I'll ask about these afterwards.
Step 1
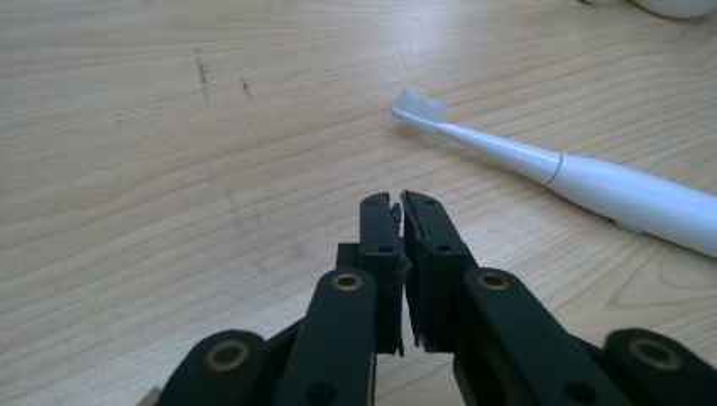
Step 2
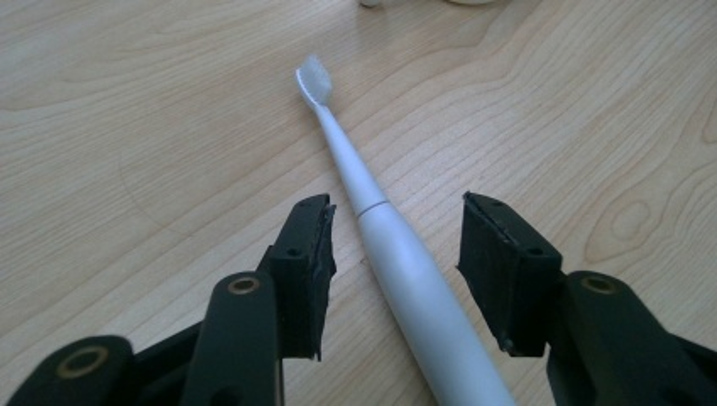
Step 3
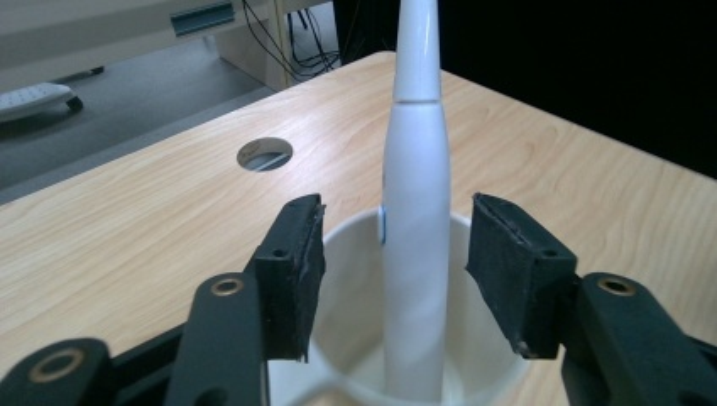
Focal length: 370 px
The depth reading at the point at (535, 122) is 35.9 cm.
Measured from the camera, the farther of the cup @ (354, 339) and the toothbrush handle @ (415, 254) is the cup.
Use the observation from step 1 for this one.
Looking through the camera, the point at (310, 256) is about 15.3 cm away.
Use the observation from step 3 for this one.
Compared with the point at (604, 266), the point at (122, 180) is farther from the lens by 6.0 cm.
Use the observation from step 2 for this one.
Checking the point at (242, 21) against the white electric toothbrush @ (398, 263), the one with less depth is the white electric toothbrush @ (398, 263).
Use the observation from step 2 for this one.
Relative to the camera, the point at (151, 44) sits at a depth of 19.5 cm.
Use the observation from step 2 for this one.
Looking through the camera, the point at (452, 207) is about 17.0 cm away.
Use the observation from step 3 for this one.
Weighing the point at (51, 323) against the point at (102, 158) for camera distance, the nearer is the point at (51, 323).
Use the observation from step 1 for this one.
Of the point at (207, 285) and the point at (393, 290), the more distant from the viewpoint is the point at (207, 285).
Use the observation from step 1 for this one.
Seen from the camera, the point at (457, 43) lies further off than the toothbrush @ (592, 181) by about 7.0 cm.
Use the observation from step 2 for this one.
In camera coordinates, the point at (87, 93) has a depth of 18.4 cm.
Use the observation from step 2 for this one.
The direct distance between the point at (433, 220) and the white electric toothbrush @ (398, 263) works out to 3.6 cm.
